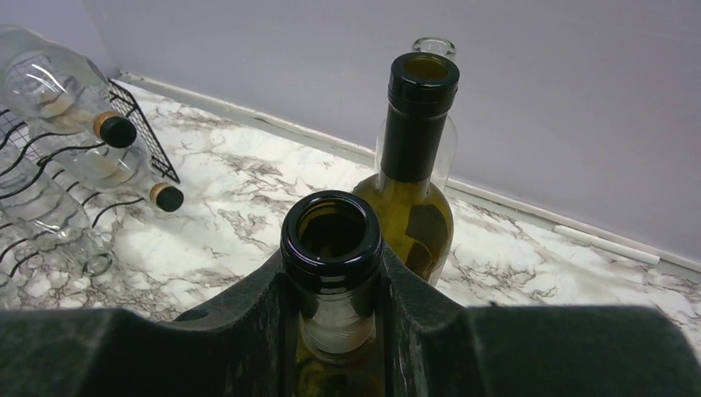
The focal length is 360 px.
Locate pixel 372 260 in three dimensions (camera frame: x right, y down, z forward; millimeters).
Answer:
(6, 17, 101)

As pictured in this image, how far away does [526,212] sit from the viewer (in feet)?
1.580

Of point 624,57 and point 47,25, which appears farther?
point 47,25

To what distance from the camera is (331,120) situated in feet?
1.839

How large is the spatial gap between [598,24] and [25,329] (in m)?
0.419

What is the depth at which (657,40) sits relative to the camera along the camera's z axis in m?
0.309

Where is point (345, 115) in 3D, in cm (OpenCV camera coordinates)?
(-1.1, -12.8, 53.9)

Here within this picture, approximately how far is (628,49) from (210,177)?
505 mm

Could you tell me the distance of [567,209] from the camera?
47.5cm

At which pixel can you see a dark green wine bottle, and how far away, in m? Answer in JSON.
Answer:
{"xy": [331, 236], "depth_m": 0.117}

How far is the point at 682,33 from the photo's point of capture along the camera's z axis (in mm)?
299

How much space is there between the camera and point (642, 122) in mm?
360

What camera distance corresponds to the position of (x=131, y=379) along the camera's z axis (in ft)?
0.120

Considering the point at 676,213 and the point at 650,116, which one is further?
the point at 676,213

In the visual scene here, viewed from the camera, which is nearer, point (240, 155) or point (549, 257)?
point (549, 257)

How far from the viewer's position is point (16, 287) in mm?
396

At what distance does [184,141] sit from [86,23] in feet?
1.092

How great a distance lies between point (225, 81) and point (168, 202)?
0.972 ft
